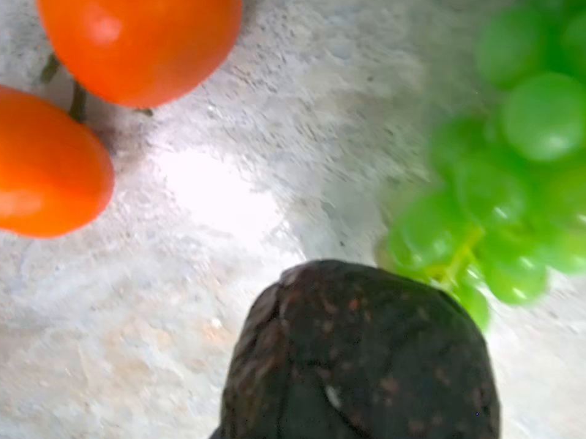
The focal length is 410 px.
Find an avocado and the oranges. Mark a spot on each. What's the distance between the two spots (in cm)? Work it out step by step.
Avocado: pixel (357, 370), depth ≈ 6.8 cm
Oranges: pixel (138, 2), depth ≈ 8.1 cm
Difference across the image ≈ 7.6 cm
Depth difference = 8.1 − 6.8 = 1.3 cm
Total distance = √(difference across the image² + depth difference²) = √(7.6² + 1.3²) = 7.7 cm
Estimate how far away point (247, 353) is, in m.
0.07
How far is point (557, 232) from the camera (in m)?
0.10
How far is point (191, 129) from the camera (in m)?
0.13
